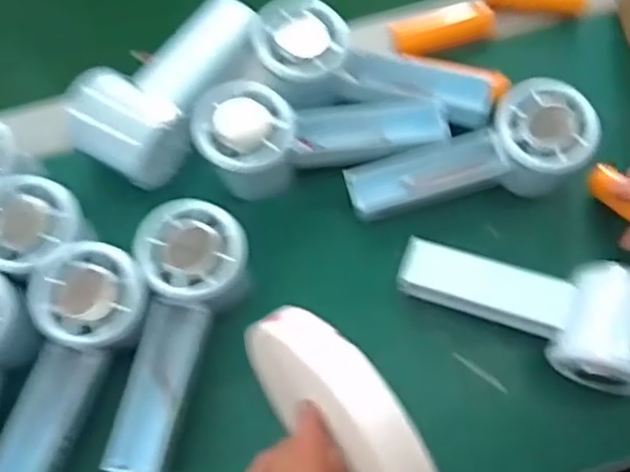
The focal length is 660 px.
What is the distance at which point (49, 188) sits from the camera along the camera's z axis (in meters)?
0.38

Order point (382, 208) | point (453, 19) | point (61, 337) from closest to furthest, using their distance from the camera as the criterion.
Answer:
point (61, 337) → point (382, 208) → point (453, 19)

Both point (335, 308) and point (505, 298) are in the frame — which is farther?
point (335, 308)

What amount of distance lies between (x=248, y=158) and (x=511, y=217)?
17.8 centimetres

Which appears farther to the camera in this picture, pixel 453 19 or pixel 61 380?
pixel 453 19

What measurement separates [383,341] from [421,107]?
155mm

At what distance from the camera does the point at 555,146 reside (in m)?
0.38

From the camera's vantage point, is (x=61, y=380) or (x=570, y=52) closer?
(x=61, y=380)

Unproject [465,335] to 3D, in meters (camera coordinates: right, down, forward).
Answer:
(0.094, 0.062, 0.408)

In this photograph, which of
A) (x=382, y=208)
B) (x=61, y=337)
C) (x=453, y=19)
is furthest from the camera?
(x=453, y=19)

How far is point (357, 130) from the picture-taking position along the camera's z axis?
0.43m

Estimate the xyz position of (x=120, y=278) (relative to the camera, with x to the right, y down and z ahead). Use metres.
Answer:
(-0.106, 0.023, 0.364)

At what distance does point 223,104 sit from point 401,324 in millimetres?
177

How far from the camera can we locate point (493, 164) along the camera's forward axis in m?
0.40

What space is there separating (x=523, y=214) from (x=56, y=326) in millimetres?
294

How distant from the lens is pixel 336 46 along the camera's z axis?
412 mm

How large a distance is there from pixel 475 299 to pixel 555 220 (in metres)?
0.09

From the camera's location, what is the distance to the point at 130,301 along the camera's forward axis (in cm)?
36.4

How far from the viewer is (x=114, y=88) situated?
0.43m

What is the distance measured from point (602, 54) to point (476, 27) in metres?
0.10

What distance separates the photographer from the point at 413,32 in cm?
45.8

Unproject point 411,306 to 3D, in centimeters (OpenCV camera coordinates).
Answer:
(6.2, 4.5, 41.8)

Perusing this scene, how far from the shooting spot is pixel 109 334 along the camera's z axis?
0.36 meters
